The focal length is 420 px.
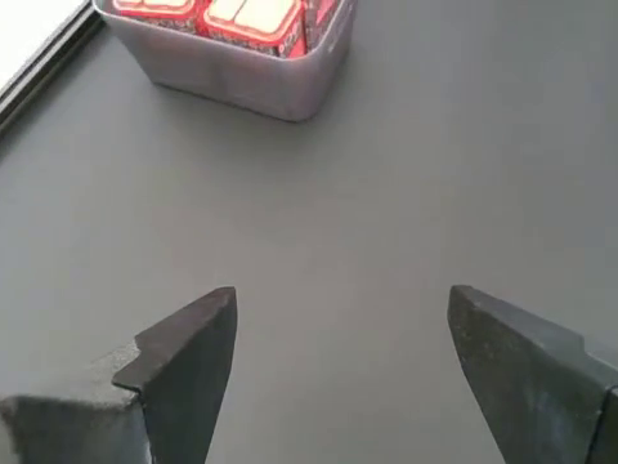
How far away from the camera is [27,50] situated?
44.8 cm

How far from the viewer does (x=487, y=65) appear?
38.3 centimetres

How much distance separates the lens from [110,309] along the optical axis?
0.31 metres

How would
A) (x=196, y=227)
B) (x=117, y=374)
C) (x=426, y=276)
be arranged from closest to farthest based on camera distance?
1. (x=117, y=374)
2. (x=426, y=276)
3. (x=196, y=227)

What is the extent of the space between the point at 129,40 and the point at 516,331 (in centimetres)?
37.2

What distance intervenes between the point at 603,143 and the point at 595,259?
104mm

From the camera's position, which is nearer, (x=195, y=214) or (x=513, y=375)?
(x=513, y=375)

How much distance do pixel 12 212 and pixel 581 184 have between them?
47.2 cm

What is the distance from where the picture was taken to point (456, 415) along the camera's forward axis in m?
0.27

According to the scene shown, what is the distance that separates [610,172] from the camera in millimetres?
335

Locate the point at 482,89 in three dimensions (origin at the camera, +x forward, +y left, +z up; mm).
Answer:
(373, -153, 126)

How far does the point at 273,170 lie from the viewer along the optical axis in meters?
0.35

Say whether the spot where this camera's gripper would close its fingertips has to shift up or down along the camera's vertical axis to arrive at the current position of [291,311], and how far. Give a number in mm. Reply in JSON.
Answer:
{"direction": "down", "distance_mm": 38}

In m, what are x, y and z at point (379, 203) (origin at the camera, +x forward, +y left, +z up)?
(0.336, -0.056, 0.023)

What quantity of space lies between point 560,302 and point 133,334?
31.1 centimetres

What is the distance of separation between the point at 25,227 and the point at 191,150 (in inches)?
6.07

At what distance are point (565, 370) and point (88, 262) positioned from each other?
1.126 ft

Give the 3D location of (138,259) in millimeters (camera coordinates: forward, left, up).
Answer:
(329, 136, -22)

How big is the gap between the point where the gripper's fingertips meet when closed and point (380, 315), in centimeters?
20.1

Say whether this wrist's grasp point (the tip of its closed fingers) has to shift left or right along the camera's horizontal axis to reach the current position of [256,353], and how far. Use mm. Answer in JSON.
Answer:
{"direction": "left", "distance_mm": 45}

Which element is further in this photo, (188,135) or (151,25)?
(188,135)

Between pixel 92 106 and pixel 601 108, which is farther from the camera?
pixel 92 106

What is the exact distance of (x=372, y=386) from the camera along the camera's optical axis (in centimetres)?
28.4

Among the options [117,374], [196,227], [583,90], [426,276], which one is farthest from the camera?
[583,90]

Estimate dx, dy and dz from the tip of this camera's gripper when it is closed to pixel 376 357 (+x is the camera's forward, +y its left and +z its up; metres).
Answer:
(0.181, -0.039, -0.067)

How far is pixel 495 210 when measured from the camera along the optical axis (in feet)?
1.08

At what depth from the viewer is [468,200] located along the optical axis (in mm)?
333
